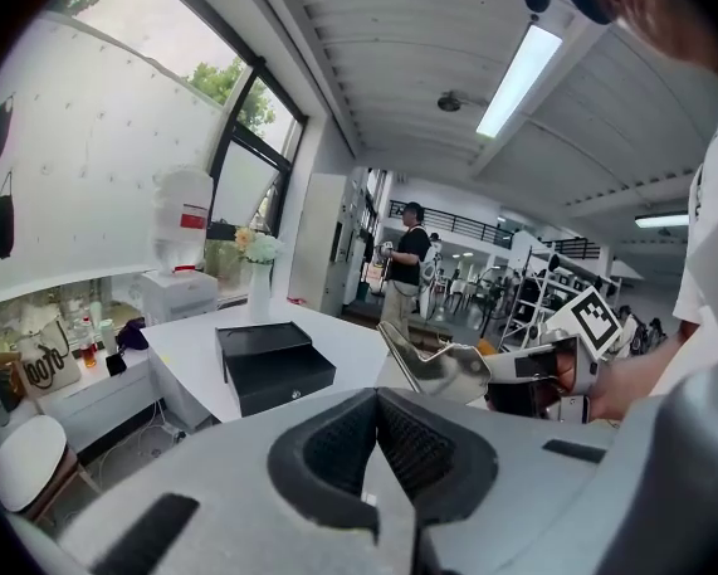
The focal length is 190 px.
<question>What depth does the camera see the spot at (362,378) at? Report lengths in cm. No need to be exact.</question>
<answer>52</answer>
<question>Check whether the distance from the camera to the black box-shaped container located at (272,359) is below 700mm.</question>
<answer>yes</answer>
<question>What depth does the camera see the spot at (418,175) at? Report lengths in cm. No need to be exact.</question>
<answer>284</answer>
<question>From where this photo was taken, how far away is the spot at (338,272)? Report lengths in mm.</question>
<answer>2321</answer>
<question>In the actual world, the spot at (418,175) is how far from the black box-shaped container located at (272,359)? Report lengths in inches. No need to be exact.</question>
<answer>133</answer>
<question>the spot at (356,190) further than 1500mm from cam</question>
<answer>yes</answer>
